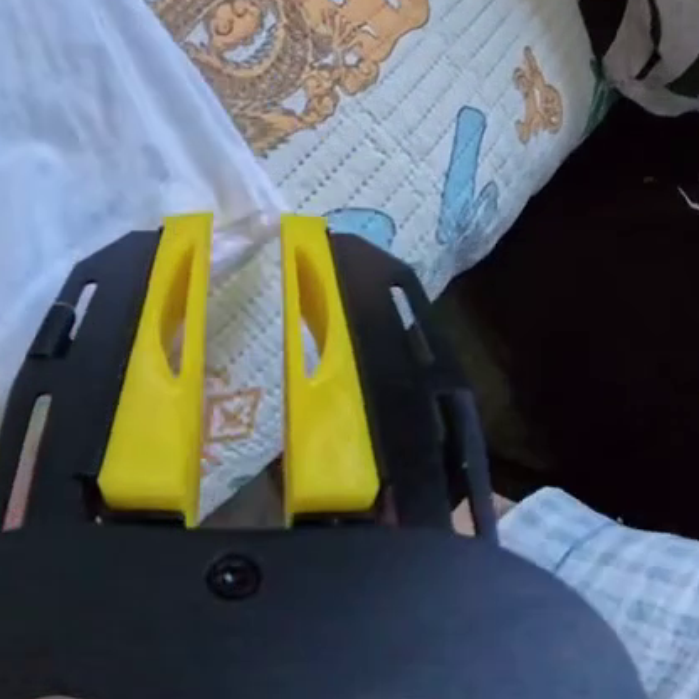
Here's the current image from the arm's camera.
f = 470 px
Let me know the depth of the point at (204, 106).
That's 13.7 centimetres.

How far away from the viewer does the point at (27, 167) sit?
The point at (27, 167) sits about 11.8 centimetres away.

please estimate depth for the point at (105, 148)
Looks like 12.8 centimetres.

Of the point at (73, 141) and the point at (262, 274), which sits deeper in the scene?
The farther one is the point at (262, 274).

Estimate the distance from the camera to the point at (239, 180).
That's 14.8 centimetres.

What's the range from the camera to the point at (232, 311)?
16.4 centimetres or so.

